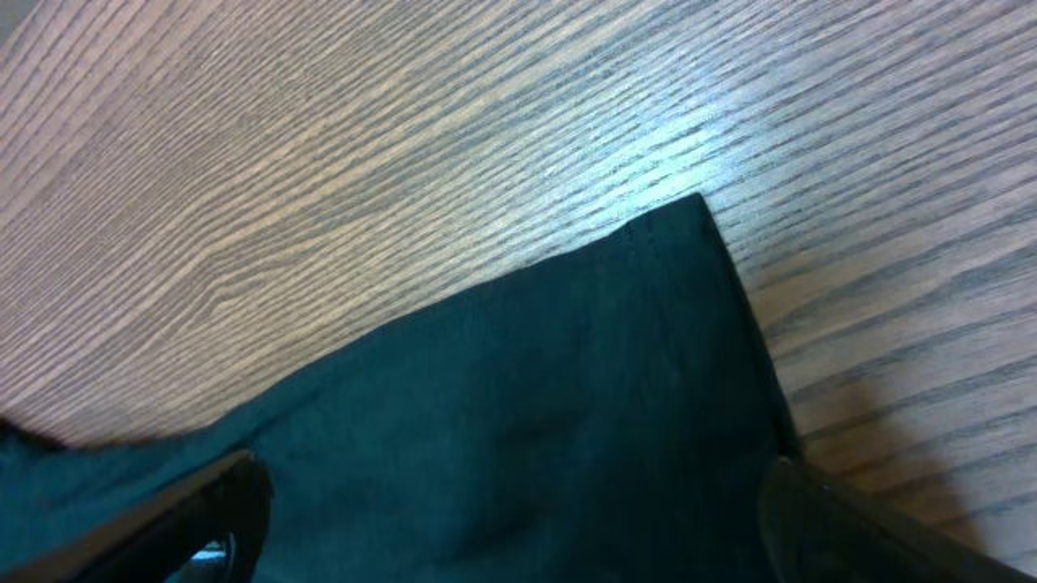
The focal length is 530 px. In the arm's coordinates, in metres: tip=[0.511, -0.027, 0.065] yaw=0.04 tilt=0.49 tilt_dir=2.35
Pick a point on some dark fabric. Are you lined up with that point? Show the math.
Dark fabric: at (535, 438)
Spot straight below the gripper: (592, 389)
Gap right in the picture ≈ -0.019 m
Gap up in the picture ≈ -0.018 m
Picture right, in the arm's axes = (cos(yaw), sin(yaw)) = (cos(0.04), sin(0.04)) = (0.999, 0.040)
Picture up, in the arm's axes = (-sin(yaw), cos(yaw)) = (-0.040, 0.999)
Move = gap right * picture right + gap up * picture up = -0.019 * (0.999, 0.040) + (-0.018) * (-0.040, 0.999) = (-0.018, -0.019) m
Goal = tip + move = (0.511, -0.027) + (-0.018, -0.019) = (0.493, -0.046) m
Distance to move = sqrt((-0.018)^2 + (-0.019)^2) = 0.026 m
Lined up (within 0.02 m)? 0.026 >= 0.02, so no
